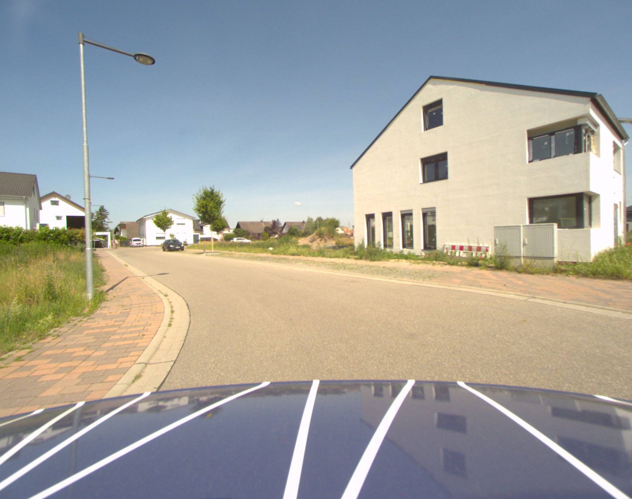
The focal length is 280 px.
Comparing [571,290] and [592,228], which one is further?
[592,228]

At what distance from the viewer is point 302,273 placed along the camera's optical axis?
1129 cm

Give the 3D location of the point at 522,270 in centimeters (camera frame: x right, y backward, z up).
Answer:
(625, -851, -62)

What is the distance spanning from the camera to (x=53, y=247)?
17.8 metres

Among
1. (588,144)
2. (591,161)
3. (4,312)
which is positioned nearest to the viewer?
(4,312)

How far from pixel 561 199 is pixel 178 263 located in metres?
19.8

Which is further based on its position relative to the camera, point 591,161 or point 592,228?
point 592,228

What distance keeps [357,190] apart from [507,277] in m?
12.2

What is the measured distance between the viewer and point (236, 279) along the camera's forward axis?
10563mm

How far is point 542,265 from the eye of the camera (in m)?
8.21

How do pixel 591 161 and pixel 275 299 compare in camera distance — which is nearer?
pixel 275 299

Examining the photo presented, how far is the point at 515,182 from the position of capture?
38.8 feet

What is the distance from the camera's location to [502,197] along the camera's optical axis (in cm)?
1225

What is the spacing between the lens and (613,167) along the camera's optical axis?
12821 millimetres

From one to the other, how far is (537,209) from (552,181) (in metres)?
1.24

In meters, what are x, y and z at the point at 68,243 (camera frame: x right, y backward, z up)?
(-18.00, -20.46, 0.47)

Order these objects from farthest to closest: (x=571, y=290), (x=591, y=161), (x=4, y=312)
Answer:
(x=591, y=161), (x=571, y=290), (x=4, y=312)

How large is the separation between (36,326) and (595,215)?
17.7 metres

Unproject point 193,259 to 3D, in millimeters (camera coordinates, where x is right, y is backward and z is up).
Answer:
(-8978, -20688, -710)

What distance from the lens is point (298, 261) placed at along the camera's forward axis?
51.0 feet

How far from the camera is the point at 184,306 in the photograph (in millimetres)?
6991

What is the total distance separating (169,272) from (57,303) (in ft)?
25.8

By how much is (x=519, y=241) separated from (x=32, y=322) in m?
11.9
